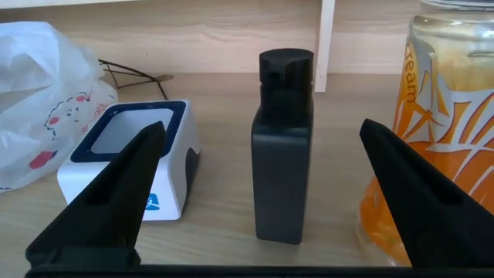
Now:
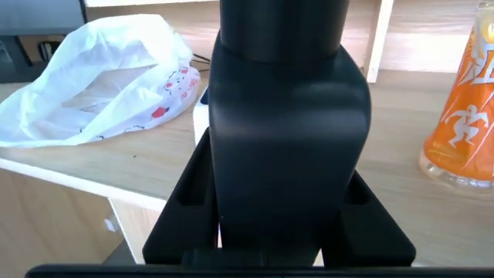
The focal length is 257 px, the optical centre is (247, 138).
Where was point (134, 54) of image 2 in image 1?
[30, 71]
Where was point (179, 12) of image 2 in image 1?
[92, 15]
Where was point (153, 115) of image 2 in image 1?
[31, 165]
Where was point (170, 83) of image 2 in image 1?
[57, 118]
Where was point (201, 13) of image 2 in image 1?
[118, 15]
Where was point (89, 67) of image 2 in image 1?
out of view
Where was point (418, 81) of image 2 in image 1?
[369, 88]
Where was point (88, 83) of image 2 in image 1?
out of view
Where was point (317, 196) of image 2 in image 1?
on the gripper
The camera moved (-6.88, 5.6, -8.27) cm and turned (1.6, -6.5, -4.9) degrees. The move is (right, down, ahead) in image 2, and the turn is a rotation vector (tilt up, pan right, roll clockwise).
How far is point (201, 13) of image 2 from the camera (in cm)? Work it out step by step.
Same point in image 1: (118, 15)
Lens distortion: small
With the camera's turn undone = (118, 15) rotated by (-1.6, 6.5, 4.9) degrees = (164, 20)
Parallax in x = 164 − 201 = -37 px
Pixels from centre = 164 − 247 = -83 px
Depth = (focal length × move right − pixels from centre × move ahead) ÷ parallax = (257 × (-6.88) − (-83) × (-8.27)) ÷ (-37) = (-1768.16 − 686.41) ÷ (-37) = -2454.57 ÷ (-37) = 66.3 cm
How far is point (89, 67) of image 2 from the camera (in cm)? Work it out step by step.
Same point in image 1: out of view, so can't triangulate
Depth ≈ 54.8 cm
